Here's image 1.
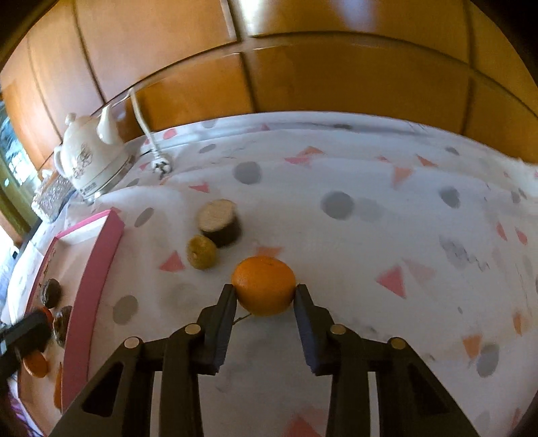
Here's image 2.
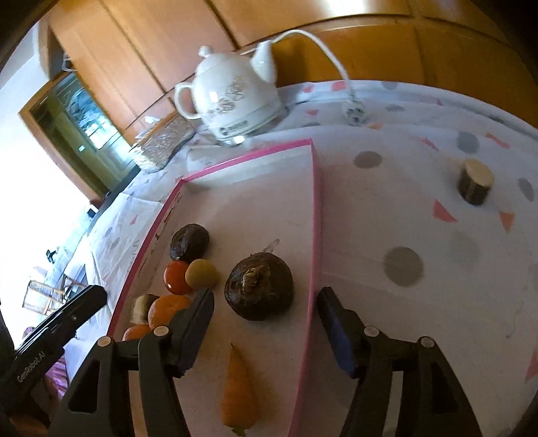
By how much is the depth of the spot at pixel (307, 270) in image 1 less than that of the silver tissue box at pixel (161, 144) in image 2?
0.304 m

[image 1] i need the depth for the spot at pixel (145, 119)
0.353 m

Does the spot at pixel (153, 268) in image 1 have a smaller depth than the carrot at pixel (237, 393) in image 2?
No

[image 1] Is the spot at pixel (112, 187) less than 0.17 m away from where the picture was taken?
No

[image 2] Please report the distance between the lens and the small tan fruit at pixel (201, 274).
0.152 m

